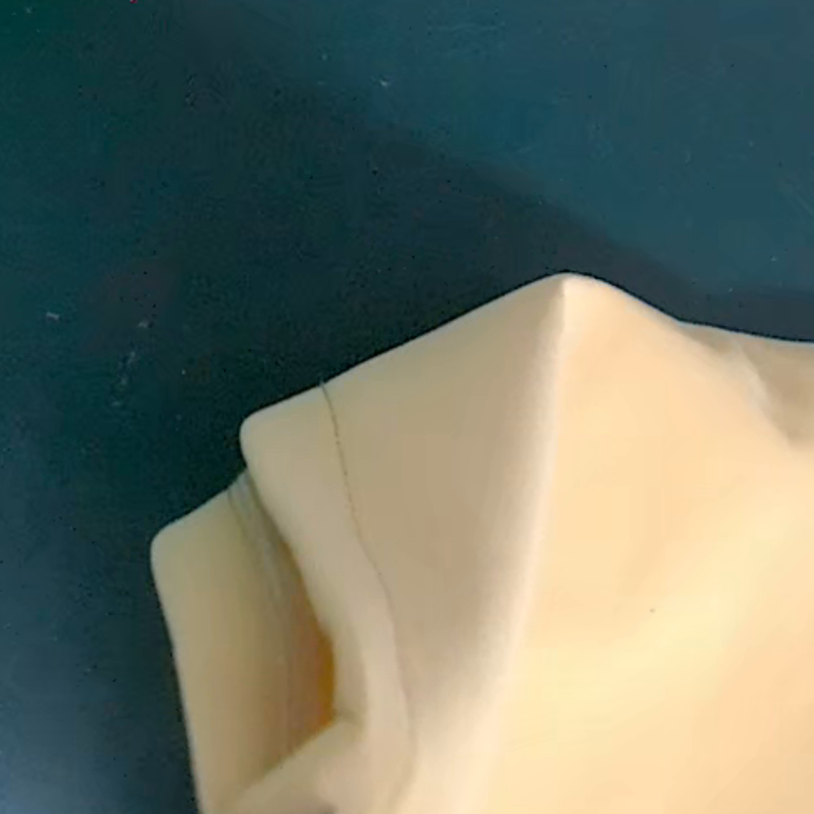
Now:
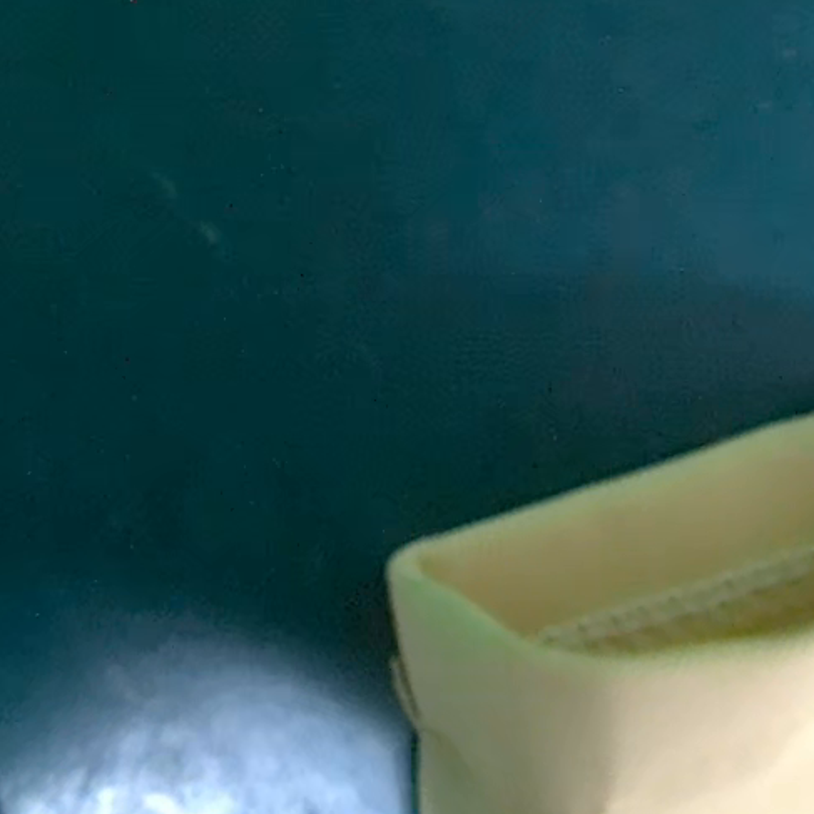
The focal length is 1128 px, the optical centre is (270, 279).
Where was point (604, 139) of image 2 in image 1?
out of view
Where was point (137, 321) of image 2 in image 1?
out of view
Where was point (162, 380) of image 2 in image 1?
out of view
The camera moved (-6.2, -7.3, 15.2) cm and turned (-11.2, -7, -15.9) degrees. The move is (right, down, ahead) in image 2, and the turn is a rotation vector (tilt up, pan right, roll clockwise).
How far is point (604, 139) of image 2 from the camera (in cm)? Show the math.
Same point in image 1: out of view, so can't triangulate
Depth by eye ≈ 9.0 cm
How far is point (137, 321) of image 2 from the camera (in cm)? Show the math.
Same point in image 1: out of view, so can't triangulate
Depth by eye ≈ 8.7 cm
